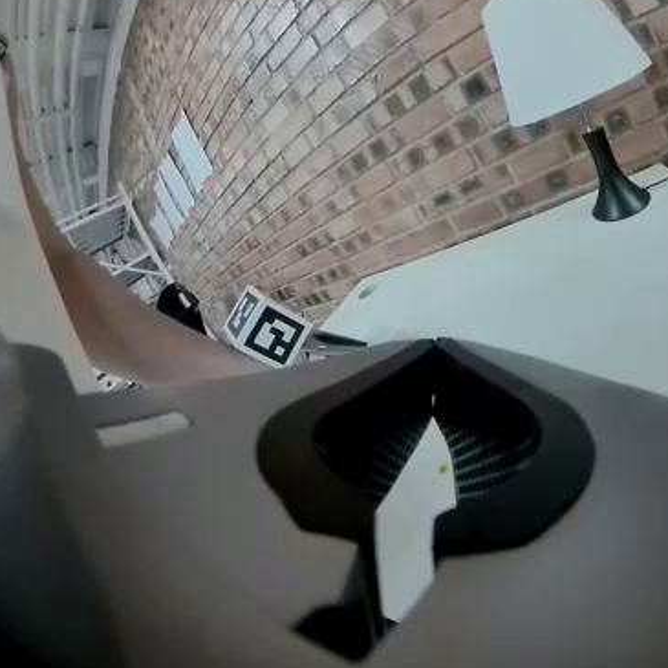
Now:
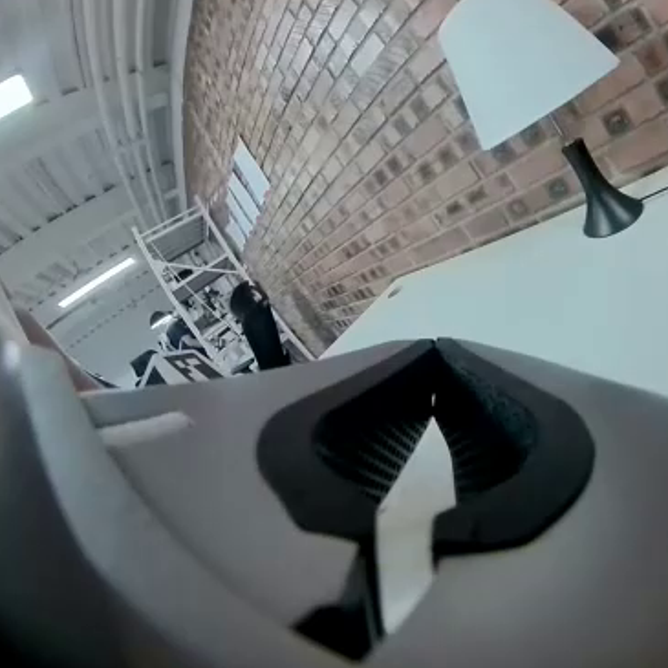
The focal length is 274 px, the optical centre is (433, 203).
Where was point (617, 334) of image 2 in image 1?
out of view
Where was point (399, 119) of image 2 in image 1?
[393, 99]
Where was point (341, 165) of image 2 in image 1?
[310, 147]
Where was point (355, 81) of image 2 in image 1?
[346, 52]
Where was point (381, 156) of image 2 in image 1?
[364, 138]
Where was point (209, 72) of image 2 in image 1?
[159, 34]
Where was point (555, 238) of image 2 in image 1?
[563, 225]
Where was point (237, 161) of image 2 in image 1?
[174, 141]
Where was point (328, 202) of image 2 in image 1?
[286, 190]
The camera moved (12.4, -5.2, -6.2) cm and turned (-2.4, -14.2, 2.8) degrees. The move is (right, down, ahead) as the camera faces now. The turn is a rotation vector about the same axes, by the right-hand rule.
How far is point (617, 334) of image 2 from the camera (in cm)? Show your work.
Same point in image 1: out of view, so can't triangulate
Depth ≈ 20.6 cm
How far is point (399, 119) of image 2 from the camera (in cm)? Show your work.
Same point in image 1: (393, 99)
Lens distortion: small
Corrected for the turn = (393, 99) rotated by (2.4, 14.2, -2.8) degrees = (456, 87)
Disparity in x = 456 - 399 = 57 px
Pixels from centre = 456 - 433 = 23 px
Depth = (focal length · move right - pixels from centre · move ahead) / disparity = (274 · 12.4 - 23 · (-6.2)) / 57 = (3397.6 - (-142.6)) / 57 = 3540.2 / 57 = 62.1 cm
